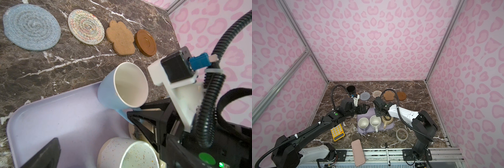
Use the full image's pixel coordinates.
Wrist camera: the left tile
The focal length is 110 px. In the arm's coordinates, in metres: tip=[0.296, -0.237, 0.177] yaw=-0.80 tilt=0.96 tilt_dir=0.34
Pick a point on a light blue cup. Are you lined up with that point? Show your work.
Light blue cup: at (108, 93)
Where the gripper would land if lowered vertically: (69, 135)
Offset right in the picture ≈ 0.048 m
Offset up in the picture ≈ 0.070 m
Picture right, in the arm's axes = (cos(yaw), sin(yaw)) = (cos(-0.80), sin(-0.80)) = (0.697, -0.717)
Picture up, in the arm's axes = (-sin(yaw), cos(yaw)) = (0.717, 0.697)
Move = offset right × picture right + offset up × picture up = 0.048 × (0.697, -0.717) + 0.070 × (0.717, 0.697) = (0.084, 0.014) m
New position = tip + move = (0.296, -0.237) + (0.084, 0.014) = (0.380, -0.223) m
Distance to move = √(0.084² + 0.014²) = 0.085 m
Lined up (within 0.02 m)? 0.085 ≥ 0.02, so no
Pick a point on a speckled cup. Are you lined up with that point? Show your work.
Speckled cup: at (112, 160)
Where the gripper would land if lowered vertically: (69, 135)
Offset right in the picture ≈ 0.058 m
Offset up in the picture ≈ -0.035 m
Picture right, in the arm's axes = (cos(yaw), sin(yaw)) = (cos(-0.80), sin(-0.80)) = (0.697, -0.717)
Picture up, in the arm's axes = (-sin(yaw), cos(yaw)) = (0.717, 0.697)
Move = offset right × picture right + offset up × picture up = 0.058 × (0.697, -0.717) + (-0.035) × (0.717, 0.697) = (0.015, -0.066) m
New position = tip + move = (0.296, -0.237) + (0.015, -0.066) = (0.311, -0.303) m
Distance to move = √(0.015² + (-0.066)²) = 0.068 m
Lined up (within 0.02 m)? 0.068 ≥ 0.02, so no
